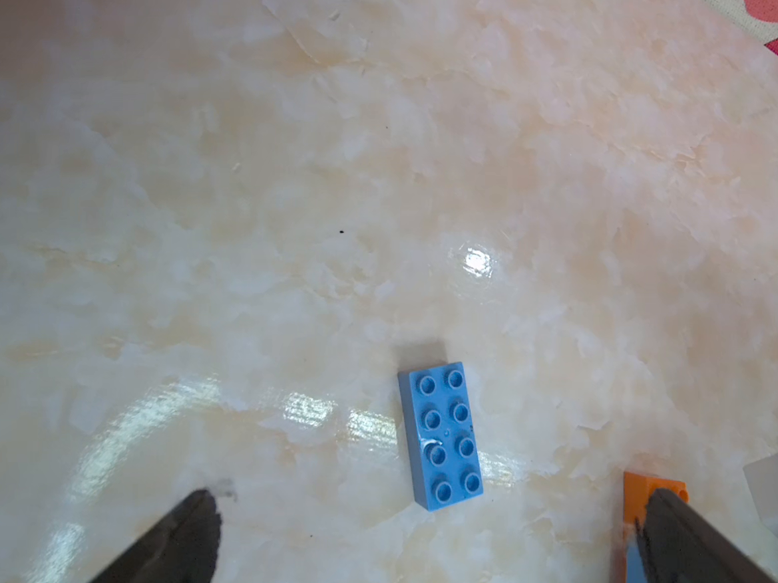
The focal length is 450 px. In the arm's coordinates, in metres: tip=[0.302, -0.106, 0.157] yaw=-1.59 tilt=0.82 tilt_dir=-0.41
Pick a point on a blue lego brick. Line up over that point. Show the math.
Blue lego brick: pixel (436, 391)
Where the gripper would land: (324, 441)
Error right in the picture ≈ 0.052 m
Error up in the picture ≈ 0.022 m
Picture right, in the arm's axes = (cos(yaw), sin(yaw)) = (cos(-1.59), sin(-1.59)) = (-0.019, -1.000)
Picture up, in the arm's axes = (-sin(yaw), cos(yaw)) = (1.000, -0.019)
Move = error right * picture right + error up * picture up = 0.052 * (-0.019, -1.000) + 0.022 * (1.000, -0.019) = (0.021, -0.052) m
New position = tip + move = (0.302, -0.106) + (0.021, -0.052) = (0.323, -0.158) m
Length of the move = sqrt(0.021^2 + (-0.052)^2) = 0.056 m
Lined up to begin with (within 0.02 m)? 0.056 >= 0.02, so no
